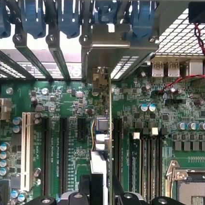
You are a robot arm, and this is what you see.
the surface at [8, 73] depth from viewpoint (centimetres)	18
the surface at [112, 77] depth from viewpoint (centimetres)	21
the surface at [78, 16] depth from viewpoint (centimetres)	11
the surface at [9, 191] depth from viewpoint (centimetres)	20
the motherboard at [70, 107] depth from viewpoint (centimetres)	22
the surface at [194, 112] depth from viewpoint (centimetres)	24
